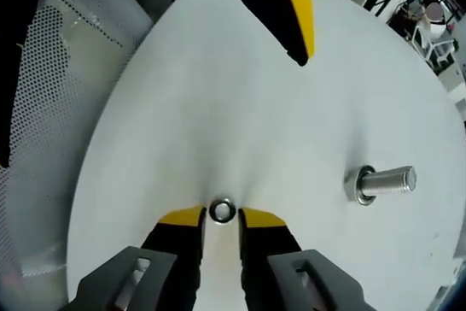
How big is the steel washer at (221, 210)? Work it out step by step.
Actual size ~ 1.9 cm
Edge pixels: (212, 220), (231, 201)
Size in the image = sqrt((231 - 212)**2 + (220 - 201)**2) = 27 px
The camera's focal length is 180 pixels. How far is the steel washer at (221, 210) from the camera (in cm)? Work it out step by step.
Distance = focal length * actual size / size in the image = 180 * 1.9 / 27 = 12.7 cm
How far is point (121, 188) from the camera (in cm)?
12.5
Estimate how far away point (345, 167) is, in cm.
12.8
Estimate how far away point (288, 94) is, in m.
0.149
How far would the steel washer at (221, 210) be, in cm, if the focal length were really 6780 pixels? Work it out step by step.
Distance = focal length * actual size / size in the image = 6780 * 1.9 / 27 = 477.1 cm
